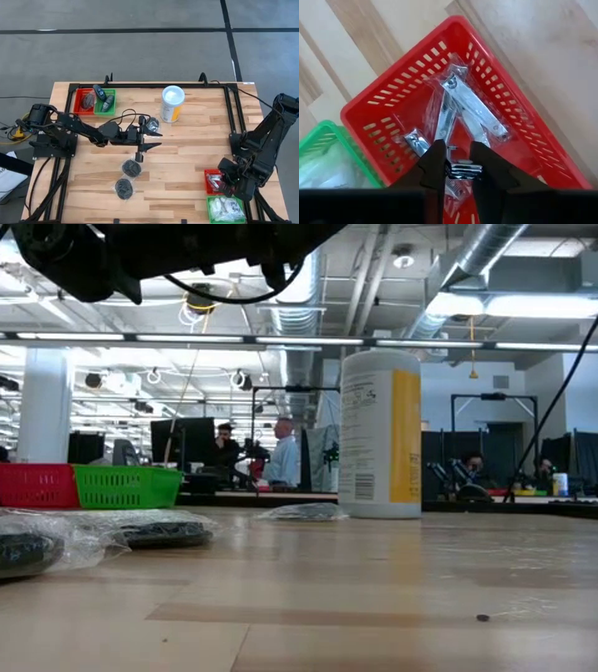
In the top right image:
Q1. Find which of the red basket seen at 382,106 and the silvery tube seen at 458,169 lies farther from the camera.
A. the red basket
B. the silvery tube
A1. A

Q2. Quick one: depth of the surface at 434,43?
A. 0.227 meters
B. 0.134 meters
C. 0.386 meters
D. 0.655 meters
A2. B

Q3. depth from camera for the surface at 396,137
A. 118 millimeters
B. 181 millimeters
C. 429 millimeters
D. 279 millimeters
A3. B

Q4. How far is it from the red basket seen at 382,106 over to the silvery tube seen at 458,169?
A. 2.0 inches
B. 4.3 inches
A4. B

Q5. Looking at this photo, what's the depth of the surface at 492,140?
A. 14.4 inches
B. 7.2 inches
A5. B

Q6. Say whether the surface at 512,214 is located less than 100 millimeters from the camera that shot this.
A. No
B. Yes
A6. B

